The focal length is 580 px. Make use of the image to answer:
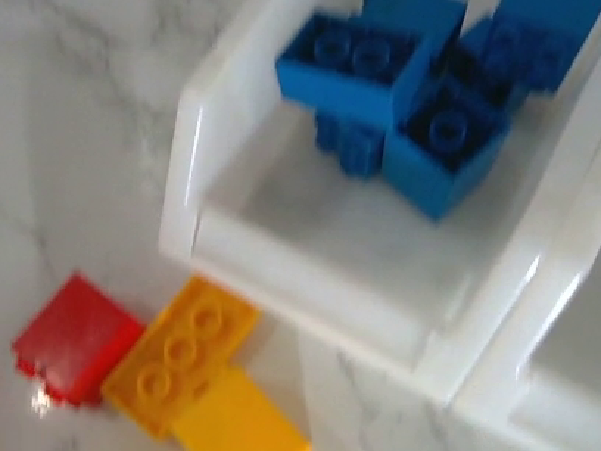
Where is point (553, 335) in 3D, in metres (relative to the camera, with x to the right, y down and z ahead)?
(0.097, 0.042, 0.227)

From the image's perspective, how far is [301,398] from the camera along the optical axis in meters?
0.225

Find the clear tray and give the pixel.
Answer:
(298, 286)

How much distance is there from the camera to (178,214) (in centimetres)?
20.9

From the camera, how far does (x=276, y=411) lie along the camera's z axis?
193mm

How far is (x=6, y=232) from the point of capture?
0.853ft

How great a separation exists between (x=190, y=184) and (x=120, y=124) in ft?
0.322

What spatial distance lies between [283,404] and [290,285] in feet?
0.175

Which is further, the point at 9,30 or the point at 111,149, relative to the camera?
the point at 9,30

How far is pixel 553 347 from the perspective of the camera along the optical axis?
226 millimetres

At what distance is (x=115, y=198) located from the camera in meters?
0.264

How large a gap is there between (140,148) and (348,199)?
0.102 meters

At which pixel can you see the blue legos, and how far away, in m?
(432,72), 0.223 m

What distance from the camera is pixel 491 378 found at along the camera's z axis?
0.594 feet

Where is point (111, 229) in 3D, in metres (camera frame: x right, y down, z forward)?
(-0.086, 0.002, 0.258)

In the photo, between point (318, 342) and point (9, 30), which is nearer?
point (318, 342)

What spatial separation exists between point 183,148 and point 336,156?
85mm

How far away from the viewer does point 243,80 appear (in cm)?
20.5

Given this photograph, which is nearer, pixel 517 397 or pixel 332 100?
pixel 517 397
